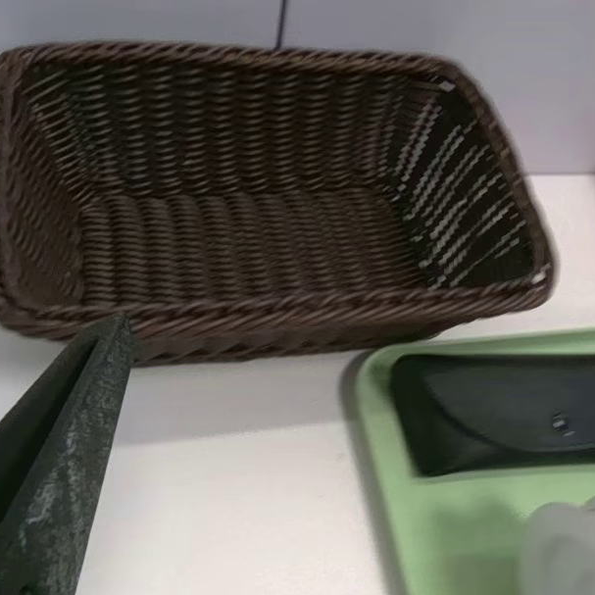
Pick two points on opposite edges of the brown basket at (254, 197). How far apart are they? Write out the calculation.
Physical span ≈ 18.7 cm
Edge pixels: (263, 50), (263, 356)
Apparent span = 356 - 50 = 306 px
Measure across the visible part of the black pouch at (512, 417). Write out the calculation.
Physical span ≈ 6.5 cm
Edge pixels: (509, 356), (516, 465)
Apparent span = sqrt((516 - 509)^2 + (465 - 356)^2) = 109 px
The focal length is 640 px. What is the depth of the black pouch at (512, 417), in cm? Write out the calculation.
Depth = focal length * physical span / apparent span = 640 * 6.5 / 109 = 38.2 cm
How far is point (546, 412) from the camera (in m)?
0.369
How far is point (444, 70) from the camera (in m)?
0.414
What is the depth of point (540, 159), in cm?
52.6
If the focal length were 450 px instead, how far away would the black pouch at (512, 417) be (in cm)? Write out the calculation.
Depth = focal length * physical span / apparent span = 450 * 6.5 / 109 = 26.8 cm
